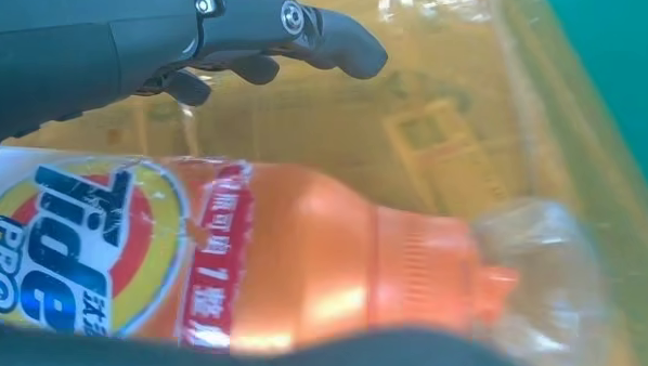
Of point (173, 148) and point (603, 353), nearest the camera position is point (603, 353).
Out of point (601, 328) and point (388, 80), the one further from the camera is point (388, 80).
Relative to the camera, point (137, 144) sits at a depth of 23.2 cm.
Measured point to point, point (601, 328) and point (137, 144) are 21.8 cm apart.
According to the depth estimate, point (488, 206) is 21.0 cm from the camera.
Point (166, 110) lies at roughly 24.2 cm from the camera.
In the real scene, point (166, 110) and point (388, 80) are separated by 11.9 cm, point to point.
